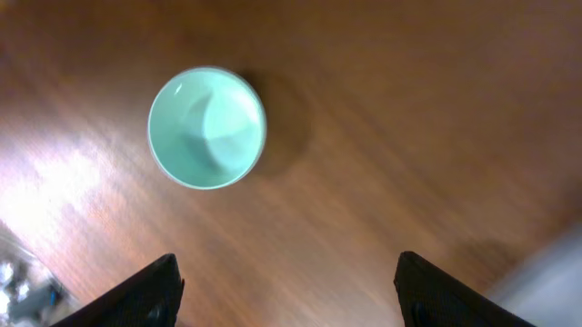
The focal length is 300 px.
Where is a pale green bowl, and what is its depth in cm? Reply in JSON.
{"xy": [206, 123], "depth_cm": 33.9}
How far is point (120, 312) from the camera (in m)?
0.063
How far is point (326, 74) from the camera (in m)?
0.325
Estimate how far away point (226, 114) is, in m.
0.335
